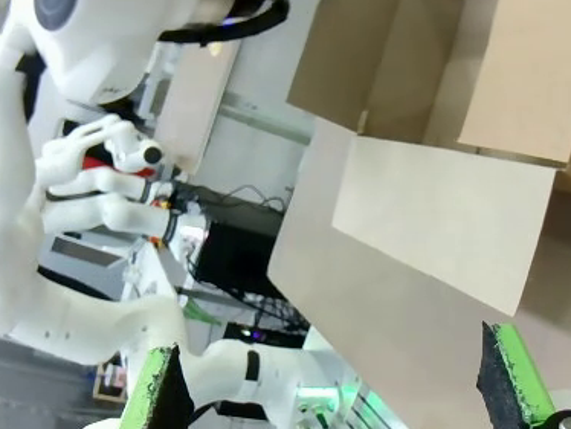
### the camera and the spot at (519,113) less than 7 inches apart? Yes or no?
No.

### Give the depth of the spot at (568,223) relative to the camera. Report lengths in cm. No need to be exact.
49 centimetres.

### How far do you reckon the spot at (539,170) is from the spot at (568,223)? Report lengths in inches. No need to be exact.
5 inches.

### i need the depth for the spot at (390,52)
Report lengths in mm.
695 millimetres.

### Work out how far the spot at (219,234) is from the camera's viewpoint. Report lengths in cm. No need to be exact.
198 centimetres.

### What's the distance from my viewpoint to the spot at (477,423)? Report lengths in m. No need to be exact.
0.53 metres.

